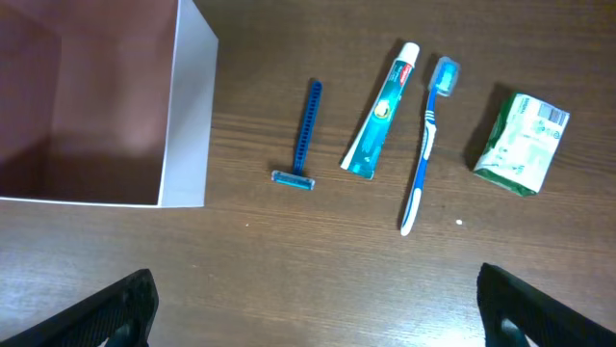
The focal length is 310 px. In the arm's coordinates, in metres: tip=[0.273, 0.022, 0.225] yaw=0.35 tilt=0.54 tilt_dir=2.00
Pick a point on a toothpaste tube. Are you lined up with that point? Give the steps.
Toothpaste tube: pixel (360, 160)
Spot straight below the gripper: (317, 231)
Offset right in the picture ≈ 0.044 m
Offset up in the picture ≈ 0.073 m
Picture right, in the arm's axes = (cos(yaw), sin(yaw)) = (cos(0.35), sin(0.35)) = (0.939, 0.343)
Picture up, in the arm's axes = (-sin(yaw), cos(yaw)) = (-0.343, 0.939)
Move = offset right × picture right + offset up × picture up = 0.044 × (0.939, 0.343) + 0.073 × (-0.343, 0.939) = (0.016, 0.084) m
Target = tip + move = (0.273, 0.022) + (0.016, 0.084) = (0.289, 0.106) m
Distance to move = √(0.016² + 0.084²) = 0.086 m
Lined up (within 0.02 m)? 0.086 ≥ 0.02, so no
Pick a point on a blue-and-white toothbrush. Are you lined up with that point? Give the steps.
Blue-and-white toothbrush: pixel (444, 80)
Spot straight below the gripper: (317, 231)
Offset right in the picture ≈ 0.132 m
Offset up in the picture ≈ 0.156 m
Picture right, in the arm's axes = (cos(yaw), sin(yaw)) = (cos(0.35), sin(0.35)) = (0.939, 0.343)
Picture up, in the arm's axes = (-sin(yaw), cos(yaw)) = (-0.343, 0.939)
Move = offset right × picture right + offset up × picture up = 0.132 × (0.939, 0.343) + 0.156 × (-0.343, 0.939) = (0.070, 0.192) m
Target = tip + move = (0.273, 0.022) + (0.070, 0.192) = (0.343, 0.214) m
Distance to move = √(0.070² + 0.192²) = 0.204 m
Lined up (within 0.02 m)? 0.204 ≥ 0.02, so no
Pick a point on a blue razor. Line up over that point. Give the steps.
Blue razor: pixel (294, 179)
Spot straight below the gripper: (317, 231)
Offset right in the picture ≈ -0.024 m
Offset up in the picture ≈ 0.054 m
Picture right, in the arm's axes = (cos(yaw), sin(yaw)) = (cos(0.35), sin(0.35)) = (0.939, 0.343)
Picture up, in the arm's axes = (-sin(yaw), cos(yaw)) = (-0.343, 0.939)
Move = offset right × picture right + offset up × picture up = -0.024 × (0.939, 0.343) + 0.054 × (-0.343, 0.939) = (-0.041, 0.042) m
Target = tip + move = (0.273, 0.022) + (-0.041, 0.042) = (0.232, 0.064) m
Distance to move = √((-0.041)² + 0.042²) = 0.059 m
Lined up to begin with (within 0.02 m)? 0.059 ≥ 0.02, so no
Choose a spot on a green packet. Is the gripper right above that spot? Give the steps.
Green packet: pixel (514, 162)
Spot straight below the gripper: (317, 231)
Offset right in the picture ≈ 0.186 m
Offset up in the picture ≈ 0.067 m
Picture right, in the arm's axes = (cos(yaw), sin(yaw)) = (cos(0.35), sin(0.35)) = (0.939, 0.343)
Picture up, in the arm's axes = (-sin(yaw), cos(yaw)) = (-0.343, 0.939)
Move = offset right × picture right + offset up × picture up = 0.186 × (0.939, 0.343) + 0.067 × (-0.343, 0.939) = (0.152, 0.127) m
Target = tip + move = (0.273, 0.022) + (0.152, 0.127) = (0.425, 0.149) m
Distance to move = √(0.152² + 0.127²) = 0.198 m
Lined up (within 0.02 m)? 0.198 ≥ 0.02, so no
